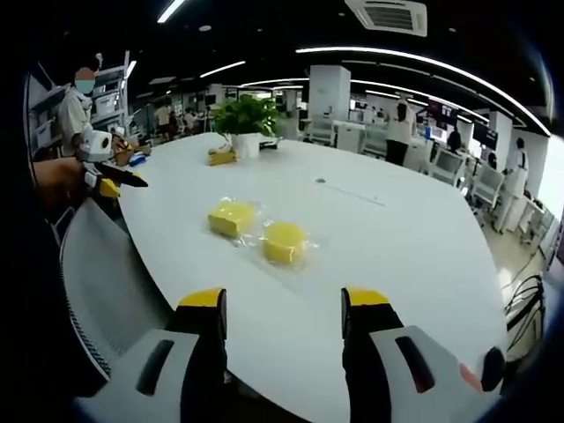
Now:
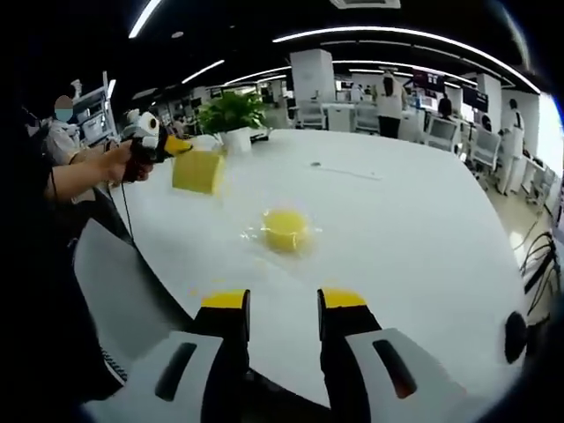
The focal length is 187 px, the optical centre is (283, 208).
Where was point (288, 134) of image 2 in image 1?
[297, 146]
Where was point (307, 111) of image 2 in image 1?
[318, 125]
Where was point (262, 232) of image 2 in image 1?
[260, 241]
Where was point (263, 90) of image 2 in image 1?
[277, 97]
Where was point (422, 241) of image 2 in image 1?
[415, 270]
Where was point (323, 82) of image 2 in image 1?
[338, 99]
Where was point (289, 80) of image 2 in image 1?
[305, 92]
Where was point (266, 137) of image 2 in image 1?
[275, 146]
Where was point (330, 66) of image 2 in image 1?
[348, 84]
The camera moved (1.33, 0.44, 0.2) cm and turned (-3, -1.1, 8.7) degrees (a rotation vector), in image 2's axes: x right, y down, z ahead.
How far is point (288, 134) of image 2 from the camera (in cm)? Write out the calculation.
Match in image 1: (297, 146)
Lens distortion: small
With the camera's turn undone = (297, 146) rotated by (3, 1.1, -8.7) degrees = (290, 133)
Shift in x = 290 - 288 = 2 px, too small to triangulate
Estimated depth ≈ 114.2 cm
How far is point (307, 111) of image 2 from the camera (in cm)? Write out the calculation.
Match in image 1: (318, 125)
Lens distortion: too large to triangulate
Estimated depth ≈ 318.1 cm
